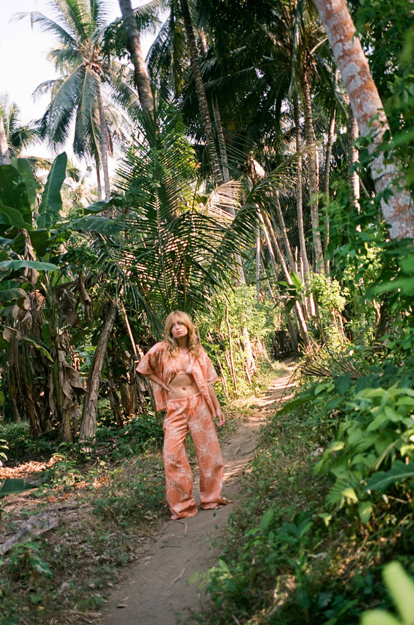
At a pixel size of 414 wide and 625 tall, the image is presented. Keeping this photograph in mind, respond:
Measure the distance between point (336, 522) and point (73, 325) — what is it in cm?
536

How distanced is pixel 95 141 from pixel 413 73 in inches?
964

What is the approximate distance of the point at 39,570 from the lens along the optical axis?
372 centimetres

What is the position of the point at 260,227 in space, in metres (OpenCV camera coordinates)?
(0.81, -1.28, 8.13)

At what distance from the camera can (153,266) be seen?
7.79 meters

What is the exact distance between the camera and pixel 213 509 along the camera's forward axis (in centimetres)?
510

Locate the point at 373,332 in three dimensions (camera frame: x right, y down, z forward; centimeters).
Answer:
(221, 26, 711)

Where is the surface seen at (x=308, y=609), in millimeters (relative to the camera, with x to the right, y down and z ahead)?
(452, 1316, 2377)

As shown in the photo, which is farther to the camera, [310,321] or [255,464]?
[310,321]

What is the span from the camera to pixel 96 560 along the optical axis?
4.19m

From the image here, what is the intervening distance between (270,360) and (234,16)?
9.56 m

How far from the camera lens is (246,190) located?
11.1 meters

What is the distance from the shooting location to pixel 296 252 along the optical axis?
2769cm

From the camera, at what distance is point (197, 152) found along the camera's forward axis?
1851 centimetres

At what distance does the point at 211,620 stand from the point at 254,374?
32.6 feet

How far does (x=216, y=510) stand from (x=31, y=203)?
186 inches

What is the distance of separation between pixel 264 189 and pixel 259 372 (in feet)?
21.1

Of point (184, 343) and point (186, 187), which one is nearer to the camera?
point (184, 343)

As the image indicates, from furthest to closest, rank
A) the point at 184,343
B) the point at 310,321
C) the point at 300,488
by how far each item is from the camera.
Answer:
the point at 310,321 → the point at 184,343 → the point at 300,488

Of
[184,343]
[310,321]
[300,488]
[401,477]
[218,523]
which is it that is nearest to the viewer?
[401,477]

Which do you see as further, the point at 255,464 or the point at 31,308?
the point at 31,308

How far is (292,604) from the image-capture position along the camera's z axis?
2.48 meters

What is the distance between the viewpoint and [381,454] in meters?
2.57
